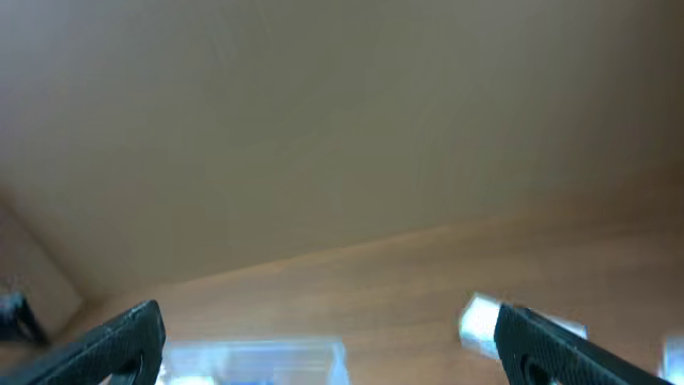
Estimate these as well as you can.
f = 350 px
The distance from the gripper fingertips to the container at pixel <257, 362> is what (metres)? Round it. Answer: 0.39 m
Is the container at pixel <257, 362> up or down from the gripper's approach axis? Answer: down
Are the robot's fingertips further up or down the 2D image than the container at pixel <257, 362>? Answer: up
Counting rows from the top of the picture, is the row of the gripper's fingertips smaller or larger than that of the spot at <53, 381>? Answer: smaller
